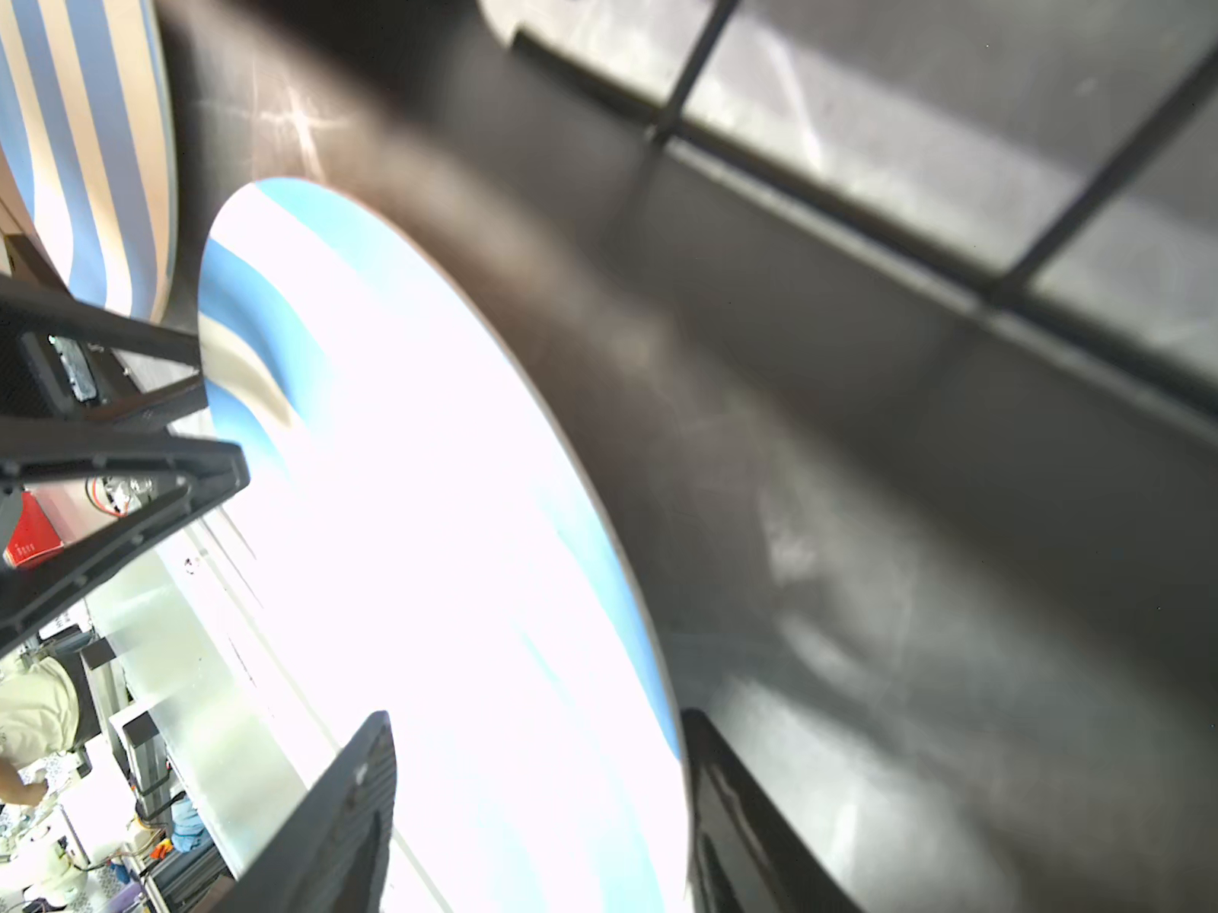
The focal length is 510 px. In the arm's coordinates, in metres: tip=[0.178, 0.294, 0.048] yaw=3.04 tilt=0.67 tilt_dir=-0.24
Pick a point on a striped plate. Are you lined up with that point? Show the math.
Striped plate: at (457, 613)
Going straight down, the gripper lands at: (622, 623)
Offset right in the picture ≈ -0.041 m
Offset up in the picture ≈ -0.009 m
Picture right, in the arm's axes = (cos(yaw), sin(yaw)) = (cos(3.04), sin(3.04)) = (-0.995, 0.101)
Picture up, in the arm's axes = (-sin(yaw), cos(yaw)) = (-0.101, -0.995)
Move = offset right * picture right + offset up * picture up = -0.041 * (-0.995, 0.101) + (-0.009) * (-0.101, -0.995) = (0.042, 0.005) m
Target = tip + move = (0.178, 0.294) + (0.042, 0.005) = (0.220, 0.299) m
Distance to move = sqrt(0.042^2 + 0.005^2) = 0.042 m
Lined up (within 0.02 m)? 0.042 >= 0.02, so no
